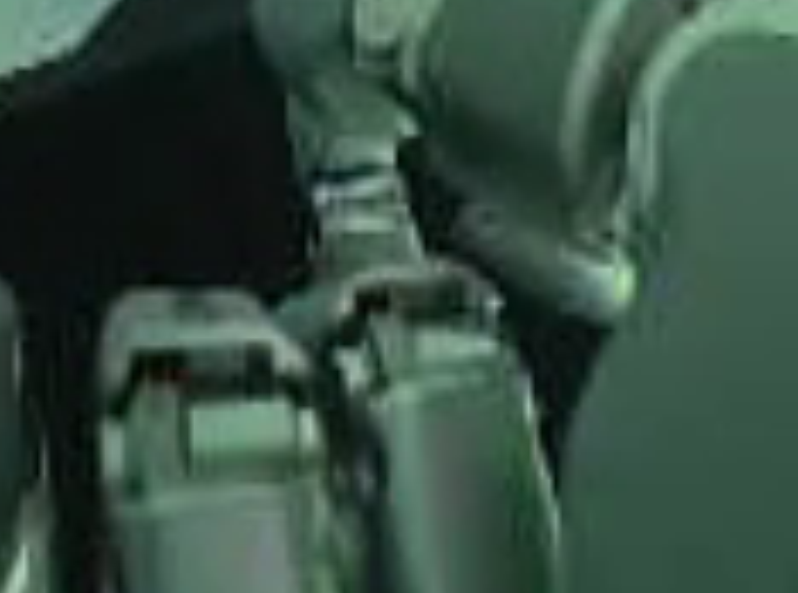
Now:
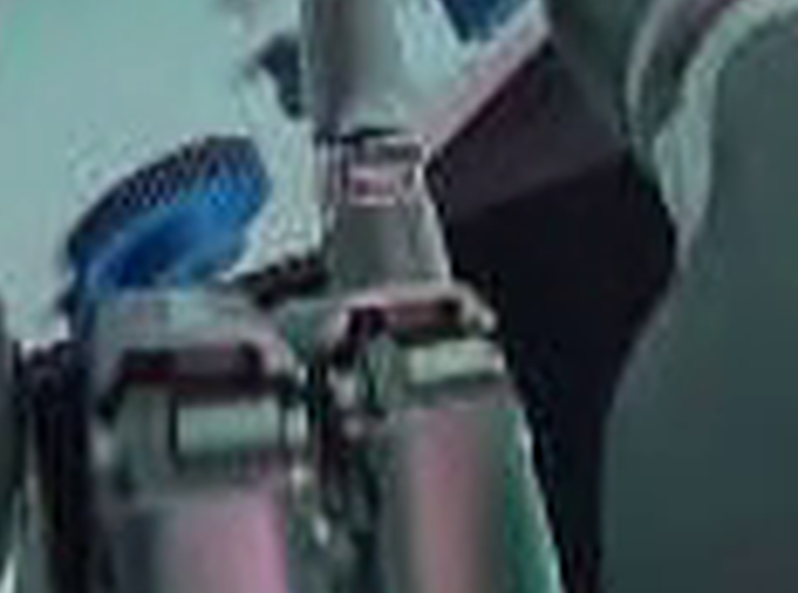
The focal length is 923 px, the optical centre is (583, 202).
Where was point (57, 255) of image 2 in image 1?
out of view
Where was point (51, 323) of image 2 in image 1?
out of view
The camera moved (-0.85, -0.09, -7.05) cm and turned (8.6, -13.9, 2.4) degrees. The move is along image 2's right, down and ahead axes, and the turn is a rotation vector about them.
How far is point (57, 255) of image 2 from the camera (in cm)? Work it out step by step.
In image 1: out of view, so can't triangulate
Depth: about 23.4 cm
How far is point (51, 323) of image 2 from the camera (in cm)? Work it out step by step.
In image 1: out of view, so can't triangulate
Depth: about 26.9 cm
